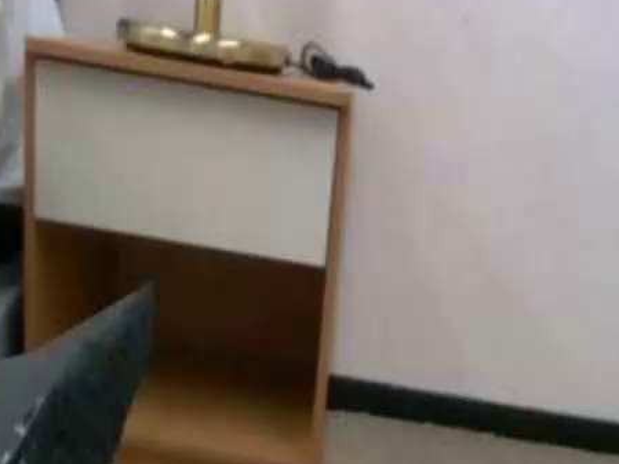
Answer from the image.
Straight-line distance, point column 615, row 146 to point column 321, row 249?
(a) 58.9 centimetres
(b) 17.6 centimetres
(c) 9.6 centimetres
(d) 32.2 centimetres
-> a
the depth at point column 469, row 329?
(a) 118.2 centimetres
(b) 40.3 centimetres
(c) 202.7 centimetres
(d) 69.0 centimetres
-> a
How much distance lies between point column 444, row 336 and point column 517, row 97, point to point?
(a) 48.6 centimetres
(b) 33.3 centimetres
-> b
Estimate depth: point column 321, row 249.
(a) 347.1 centimetres
(b) 171.8 centimetres
(c) 42.1 centimetres
(d) 85.1 centimetres
-> d
From this vantage point, how far off is point column 615, row 146?
(a) 112.7 centimetres
(b) 205.1 centimetres
-> a
What's the range from the camera to point column 444, row 336?
(a) 470.6 centimetres
(b) 236.4 centimetres
(c) 118.7 centimetres
-> c
Which is the more faraway one, point column 548, row 406 or point column 302, row 423?
(a) point column 302, row 423
(b) point column 548, row 406
-> b
